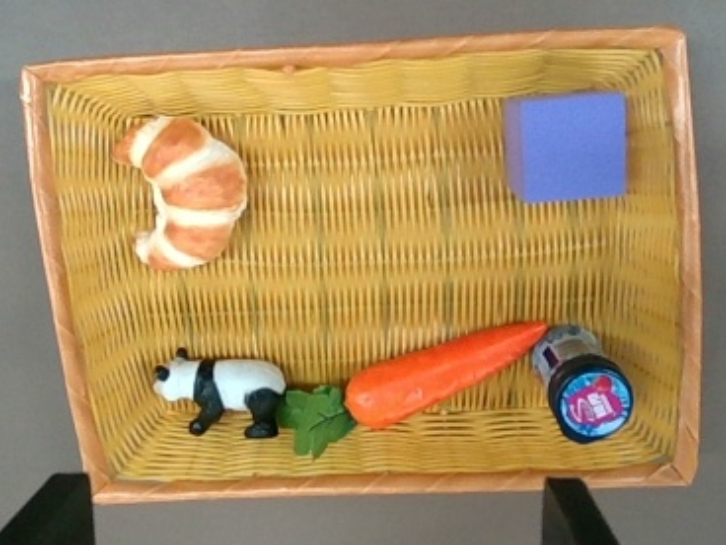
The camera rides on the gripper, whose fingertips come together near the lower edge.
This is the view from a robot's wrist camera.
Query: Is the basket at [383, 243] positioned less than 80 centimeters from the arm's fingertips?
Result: yes
